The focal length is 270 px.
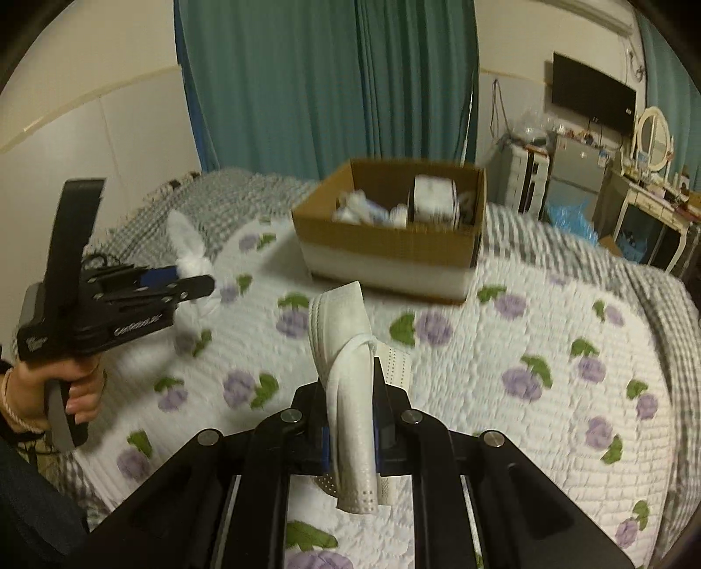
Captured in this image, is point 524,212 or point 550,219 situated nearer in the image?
point 550,219

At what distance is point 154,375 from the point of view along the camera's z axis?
11.16 inches

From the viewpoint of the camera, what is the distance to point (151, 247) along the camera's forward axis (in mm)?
586

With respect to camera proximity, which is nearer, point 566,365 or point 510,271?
point 566,365

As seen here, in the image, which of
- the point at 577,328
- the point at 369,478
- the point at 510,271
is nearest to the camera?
the point at 369,478

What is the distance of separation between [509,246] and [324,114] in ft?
5.24

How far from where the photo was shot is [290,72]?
1.09 m

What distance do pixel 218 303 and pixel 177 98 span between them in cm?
85.9

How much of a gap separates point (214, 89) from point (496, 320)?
126.3cm

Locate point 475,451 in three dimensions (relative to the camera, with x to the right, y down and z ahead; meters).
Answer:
(0.037, 0.046, 0.063)

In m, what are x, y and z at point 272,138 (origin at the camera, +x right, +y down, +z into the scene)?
(-0.403, -0.810, 1.196)

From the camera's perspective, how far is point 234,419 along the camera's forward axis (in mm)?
240

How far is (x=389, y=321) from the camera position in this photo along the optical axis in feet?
1.02

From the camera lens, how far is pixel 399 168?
0.39 m

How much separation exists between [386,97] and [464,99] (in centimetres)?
62.7

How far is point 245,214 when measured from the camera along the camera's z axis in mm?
548

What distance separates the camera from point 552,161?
1.17 m

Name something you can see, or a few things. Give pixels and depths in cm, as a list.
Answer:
- open cardboard box [385, 245]: 28.1 cm
